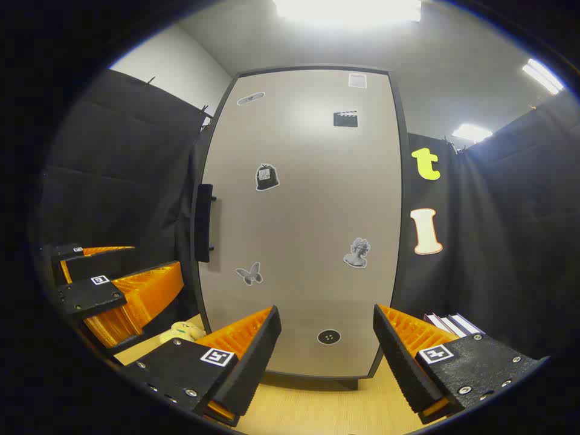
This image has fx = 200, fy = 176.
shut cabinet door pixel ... (306, 217)
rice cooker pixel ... Can't see any rice cooker
